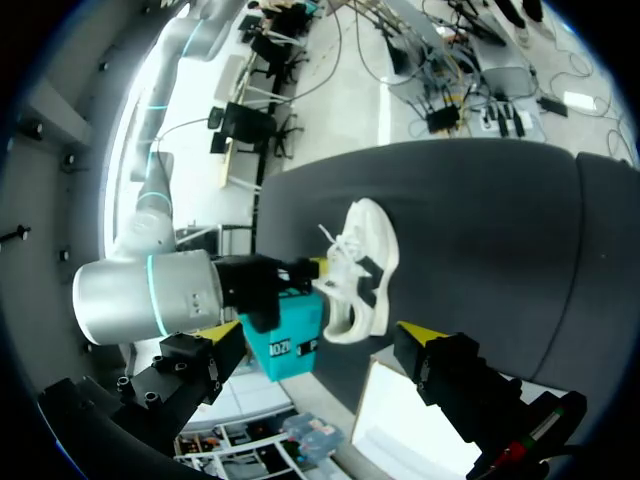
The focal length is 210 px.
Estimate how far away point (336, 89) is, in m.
1.72
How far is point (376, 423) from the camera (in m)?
0.29
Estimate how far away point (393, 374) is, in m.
0.27
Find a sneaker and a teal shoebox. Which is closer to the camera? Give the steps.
Sneaker: at (352, 292), depth: about 37.1 cm
Teal shoebox: at (283, 350), depth: about 54.7 cm
Comparison: 37.1 < 54.7
Answer: sneaker
